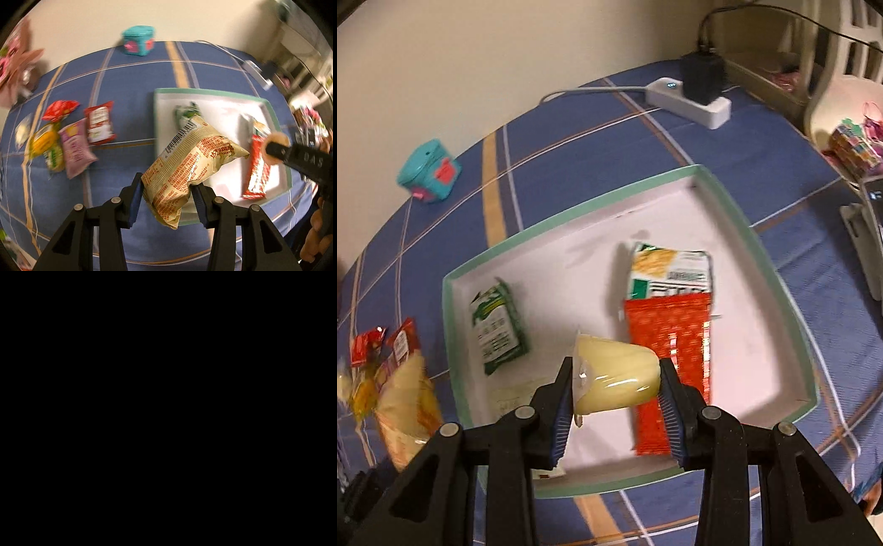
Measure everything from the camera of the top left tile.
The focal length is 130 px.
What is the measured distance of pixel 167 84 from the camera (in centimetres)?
26.2

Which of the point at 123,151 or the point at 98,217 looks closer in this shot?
the point at 98,217

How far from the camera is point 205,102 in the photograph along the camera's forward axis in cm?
24.9

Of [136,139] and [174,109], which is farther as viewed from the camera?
[174,109]

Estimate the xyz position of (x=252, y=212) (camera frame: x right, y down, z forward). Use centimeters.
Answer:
(5.5, 4.4, 5.8)

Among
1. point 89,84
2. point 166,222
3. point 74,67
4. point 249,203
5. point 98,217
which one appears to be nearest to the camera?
point 98,217

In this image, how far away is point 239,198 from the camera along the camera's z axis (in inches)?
7.23

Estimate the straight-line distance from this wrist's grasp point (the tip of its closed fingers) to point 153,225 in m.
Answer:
0.100

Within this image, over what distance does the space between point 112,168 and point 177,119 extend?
137mm

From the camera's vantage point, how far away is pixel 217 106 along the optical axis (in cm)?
24.8

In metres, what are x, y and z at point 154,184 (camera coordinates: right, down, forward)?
(-0.009, 0.032, 0.095)

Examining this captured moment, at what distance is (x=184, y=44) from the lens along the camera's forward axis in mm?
348

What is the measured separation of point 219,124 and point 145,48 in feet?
0.945

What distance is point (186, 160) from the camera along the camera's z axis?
0.090 m

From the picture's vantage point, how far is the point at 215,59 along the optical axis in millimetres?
321

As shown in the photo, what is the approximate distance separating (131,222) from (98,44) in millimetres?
515

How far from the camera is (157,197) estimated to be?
89 mm

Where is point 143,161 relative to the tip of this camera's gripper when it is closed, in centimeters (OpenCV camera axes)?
(-3.6, -0.5, 7.2)

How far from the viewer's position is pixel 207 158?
3.53 inches

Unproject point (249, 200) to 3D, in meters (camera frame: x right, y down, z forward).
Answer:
(0.153, 0.105, 0.180)

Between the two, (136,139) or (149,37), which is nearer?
(136,139)

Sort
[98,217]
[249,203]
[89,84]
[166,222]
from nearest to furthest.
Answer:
[98,217]
[166,222]
[249,203]
[89,84]

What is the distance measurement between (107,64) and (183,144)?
0.349 meters

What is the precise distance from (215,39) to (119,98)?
17.20 inches

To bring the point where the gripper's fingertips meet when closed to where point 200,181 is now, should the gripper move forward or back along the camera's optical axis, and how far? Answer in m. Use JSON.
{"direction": "back", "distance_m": 0.037}

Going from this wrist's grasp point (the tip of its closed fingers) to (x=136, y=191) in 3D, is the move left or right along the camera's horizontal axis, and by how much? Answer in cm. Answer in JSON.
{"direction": "left", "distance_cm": 2.1}

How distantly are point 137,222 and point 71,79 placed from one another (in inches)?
16.03
